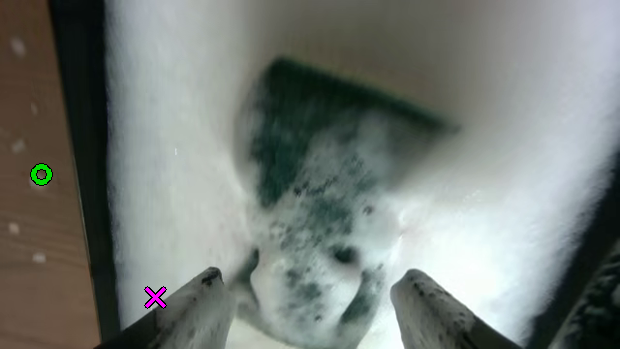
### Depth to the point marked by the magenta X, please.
Depth: 179 millimeters.

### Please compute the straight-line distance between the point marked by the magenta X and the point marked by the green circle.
Approximately 88 millimeters.

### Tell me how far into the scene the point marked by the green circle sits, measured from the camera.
That's 161 millimeters.

